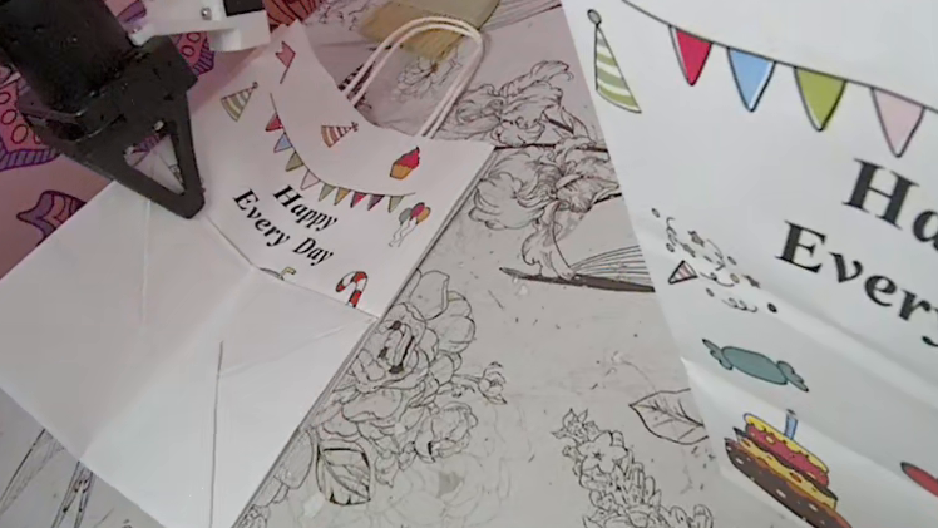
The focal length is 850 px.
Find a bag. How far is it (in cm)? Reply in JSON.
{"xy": [164, 336], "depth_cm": 52.3}
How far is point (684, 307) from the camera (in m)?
0.27
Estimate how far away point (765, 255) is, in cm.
21.6
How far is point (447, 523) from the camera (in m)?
0.38
